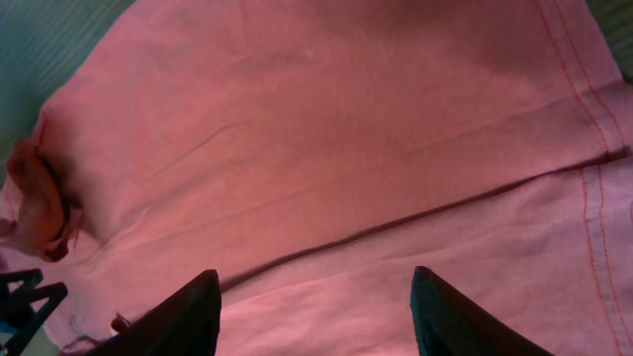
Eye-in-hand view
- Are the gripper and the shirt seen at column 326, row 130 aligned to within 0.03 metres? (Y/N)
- Y
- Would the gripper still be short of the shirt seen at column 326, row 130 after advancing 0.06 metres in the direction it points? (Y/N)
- Y
